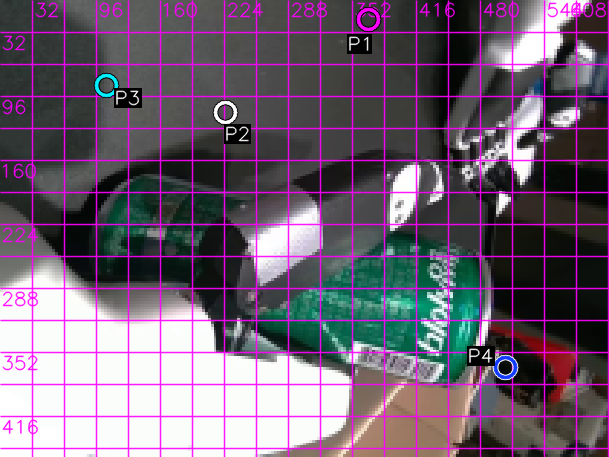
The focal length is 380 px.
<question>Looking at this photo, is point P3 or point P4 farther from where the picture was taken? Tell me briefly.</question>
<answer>Looks like point P4.</answer>
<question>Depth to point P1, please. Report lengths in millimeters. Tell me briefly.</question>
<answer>Point P1 sits about 227 millimetres away.</answer>
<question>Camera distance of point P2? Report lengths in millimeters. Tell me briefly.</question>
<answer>It's about 177 millimetres away.</answer>
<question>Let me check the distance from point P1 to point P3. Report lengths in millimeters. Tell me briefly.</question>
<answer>That's roughly 161 millimetres.</answer>
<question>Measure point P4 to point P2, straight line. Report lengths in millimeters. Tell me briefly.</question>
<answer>Roughly 2077 millimetres.</answer>
